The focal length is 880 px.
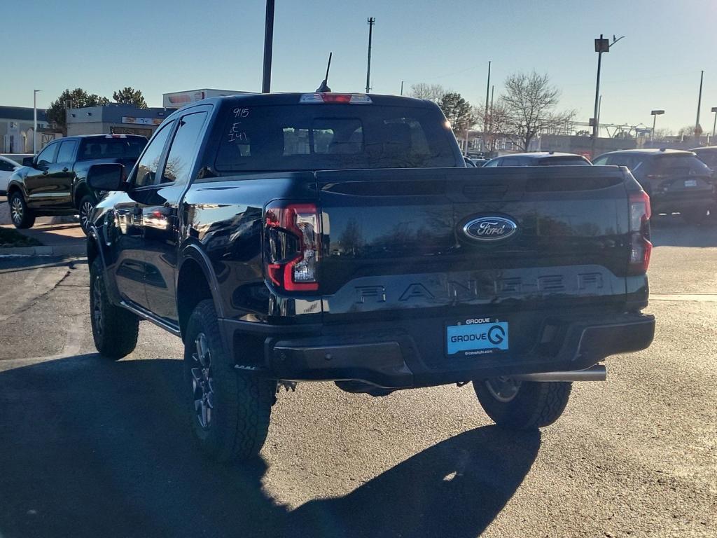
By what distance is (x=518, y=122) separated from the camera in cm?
6034

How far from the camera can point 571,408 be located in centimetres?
575

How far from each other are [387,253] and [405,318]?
300 mm

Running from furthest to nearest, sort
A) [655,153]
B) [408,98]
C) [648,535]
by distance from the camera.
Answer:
1. [655,153]
2. [408,98]
3. [648,535]

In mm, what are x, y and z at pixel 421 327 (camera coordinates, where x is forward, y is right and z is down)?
(3939, 281, 262)

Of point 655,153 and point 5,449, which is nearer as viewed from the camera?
point 5,449

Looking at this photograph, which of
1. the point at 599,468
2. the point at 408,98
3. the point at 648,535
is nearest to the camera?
the point at 648,535

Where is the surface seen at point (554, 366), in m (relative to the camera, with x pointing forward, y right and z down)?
(4.18, 0.93, 0.46)

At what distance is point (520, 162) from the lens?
1722cm

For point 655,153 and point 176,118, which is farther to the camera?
point 655,153

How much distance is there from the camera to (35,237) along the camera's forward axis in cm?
1669

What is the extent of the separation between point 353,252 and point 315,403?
7.57ft

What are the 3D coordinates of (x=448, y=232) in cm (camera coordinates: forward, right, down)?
(397, 41, -17)

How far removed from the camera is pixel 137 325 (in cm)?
707

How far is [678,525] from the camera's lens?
12.6 ft

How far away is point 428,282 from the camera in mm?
3943

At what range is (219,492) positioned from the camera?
4293mm

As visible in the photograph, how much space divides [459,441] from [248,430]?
134cm

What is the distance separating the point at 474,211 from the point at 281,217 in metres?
0.90

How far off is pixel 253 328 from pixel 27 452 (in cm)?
176

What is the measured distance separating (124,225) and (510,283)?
3.27m

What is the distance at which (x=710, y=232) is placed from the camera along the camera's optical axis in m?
18.0

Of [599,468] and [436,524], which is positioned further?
[599,468]
